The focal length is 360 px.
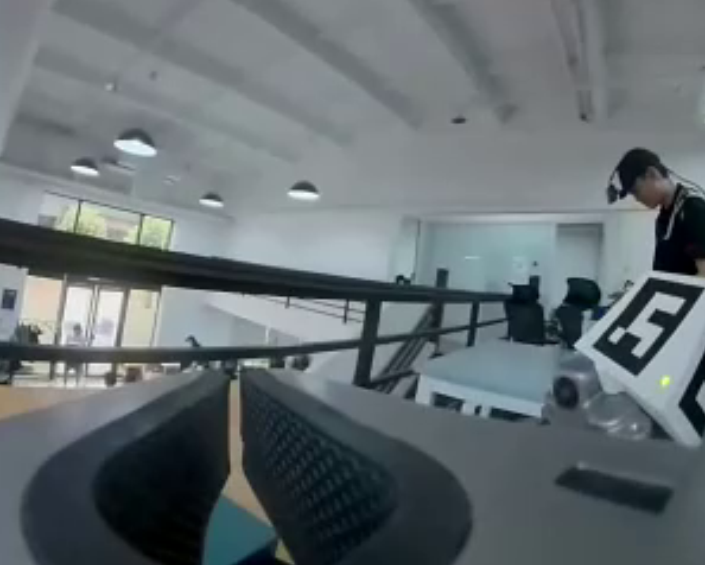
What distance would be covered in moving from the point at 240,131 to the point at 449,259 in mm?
4318

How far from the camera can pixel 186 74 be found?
12.353 ft

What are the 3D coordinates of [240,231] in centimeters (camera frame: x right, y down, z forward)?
(-197.0, -87.7, 619.5)

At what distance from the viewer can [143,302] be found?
5.608 m

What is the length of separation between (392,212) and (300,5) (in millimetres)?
3792

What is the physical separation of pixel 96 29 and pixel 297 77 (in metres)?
2.669

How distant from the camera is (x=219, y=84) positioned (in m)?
3.952

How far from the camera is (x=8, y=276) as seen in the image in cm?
429.4

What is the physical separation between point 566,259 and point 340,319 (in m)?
3.765

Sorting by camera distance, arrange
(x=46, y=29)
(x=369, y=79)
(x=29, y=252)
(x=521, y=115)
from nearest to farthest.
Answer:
(x=29, y=252) → (x=46, y=29) → (x=369, y=79) → (x=521, y=115)

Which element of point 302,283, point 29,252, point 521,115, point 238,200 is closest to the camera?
point 29,252

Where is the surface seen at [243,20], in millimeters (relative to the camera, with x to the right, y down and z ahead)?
(-1018, -2762, 3001)

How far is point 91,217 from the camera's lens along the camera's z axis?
4898 mm

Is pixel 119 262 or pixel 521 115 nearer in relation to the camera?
pixel 119 262

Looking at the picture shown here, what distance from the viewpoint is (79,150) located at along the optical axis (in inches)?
183.12

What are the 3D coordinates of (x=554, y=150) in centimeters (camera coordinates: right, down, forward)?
(333.0, -190.0, 550.9)

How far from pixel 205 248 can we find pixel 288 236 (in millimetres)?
1474

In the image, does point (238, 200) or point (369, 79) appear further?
point (238, 200)

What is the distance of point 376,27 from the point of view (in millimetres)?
3380

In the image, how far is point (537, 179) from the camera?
18.417 ft

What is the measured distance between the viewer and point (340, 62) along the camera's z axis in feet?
12.854

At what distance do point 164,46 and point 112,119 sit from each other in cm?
205.8

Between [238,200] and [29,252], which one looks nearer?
[29,252]
